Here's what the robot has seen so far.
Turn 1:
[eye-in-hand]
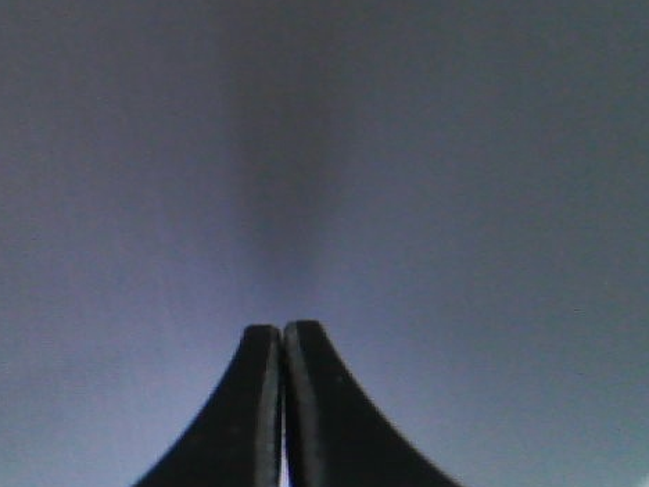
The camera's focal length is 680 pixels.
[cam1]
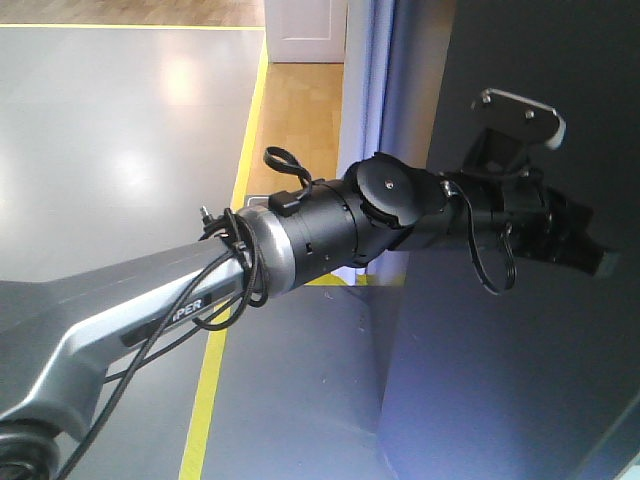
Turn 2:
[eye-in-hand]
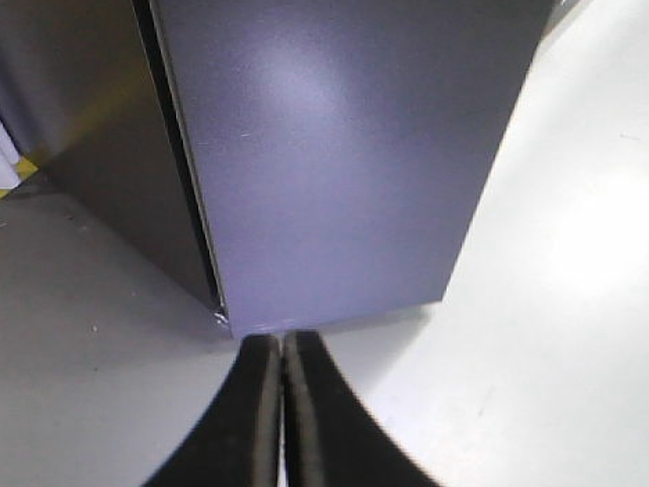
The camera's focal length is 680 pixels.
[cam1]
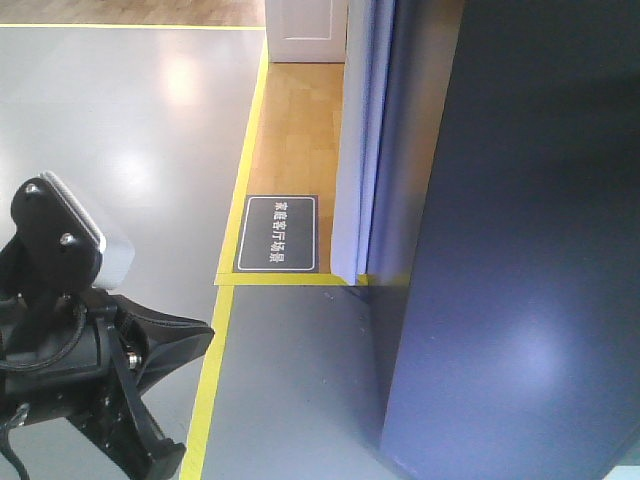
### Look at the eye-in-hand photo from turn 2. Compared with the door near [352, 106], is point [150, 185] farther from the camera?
yep

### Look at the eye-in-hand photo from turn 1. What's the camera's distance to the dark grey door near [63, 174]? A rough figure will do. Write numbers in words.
five inches

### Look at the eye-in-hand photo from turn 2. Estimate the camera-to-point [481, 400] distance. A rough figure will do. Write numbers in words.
forty-five inches

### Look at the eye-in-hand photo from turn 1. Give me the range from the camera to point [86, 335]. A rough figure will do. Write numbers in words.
five inches

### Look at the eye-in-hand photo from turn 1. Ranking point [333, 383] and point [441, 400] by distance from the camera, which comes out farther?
point [441, 400]

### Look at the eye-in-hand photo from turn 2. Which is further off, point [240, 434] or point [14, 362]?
point [14, 362]

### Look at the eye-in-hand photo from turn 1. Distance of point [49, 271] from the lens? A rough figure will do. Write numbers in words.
five inches

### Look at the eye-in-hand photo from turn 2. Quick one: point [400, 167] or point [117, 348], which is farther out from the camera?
point [117, 348]

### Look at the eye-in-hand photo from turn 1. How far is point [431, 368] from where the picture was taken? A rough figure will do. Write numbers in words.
six inches

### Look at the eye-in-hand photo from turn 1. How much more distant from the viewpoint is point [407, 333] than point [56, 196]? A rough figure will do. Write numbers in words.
one inch

